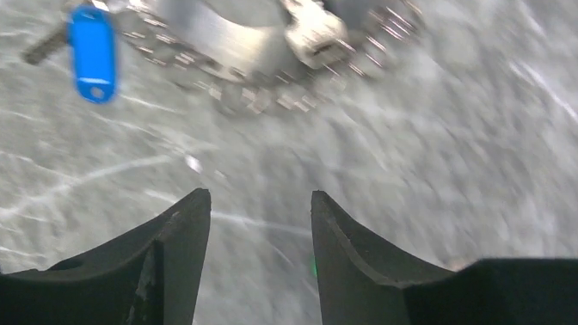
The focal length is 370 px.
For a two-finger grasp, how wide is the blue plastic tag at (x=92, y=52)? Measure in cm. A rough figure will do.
2

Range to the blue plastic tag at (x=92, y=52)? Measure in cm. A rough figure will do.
19

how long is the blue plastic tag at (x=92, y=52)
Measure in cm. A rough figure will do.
5

